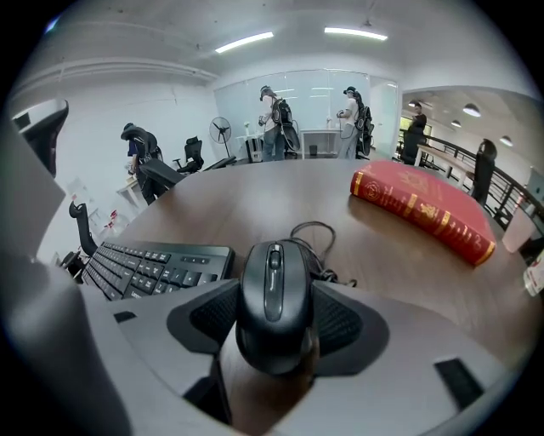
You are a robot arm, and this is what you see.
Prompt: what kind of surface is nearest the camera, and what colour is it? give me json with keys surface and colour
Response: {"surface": "table", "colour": "brown"}

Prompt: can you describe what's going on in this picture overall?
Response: a gripper is reaching over a brown table towards a black computer mouse, with a black keyboard to the left and a thick red book to the right. behind the table is a bright white room with a few people standing around wearing gear on their backs. there's also a standing fan and an office chair back there.

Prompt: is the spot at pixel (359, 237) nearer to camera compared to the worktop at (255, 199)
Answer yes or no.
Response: Yes

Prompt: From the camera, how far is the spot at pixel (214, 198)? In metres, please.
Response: 0.278 m

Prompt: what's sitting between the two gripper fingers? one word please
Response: mouse

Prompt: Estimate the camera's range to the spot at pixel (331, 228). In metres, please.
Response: 0.167 m

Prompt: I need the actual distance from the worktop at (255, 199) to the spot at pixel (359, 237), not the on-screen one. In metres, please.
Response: 0.190 m

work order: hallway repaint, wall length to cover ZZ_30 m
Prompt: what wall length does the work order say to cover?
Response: the work order says to cover a wall length of ZZ_30 m.

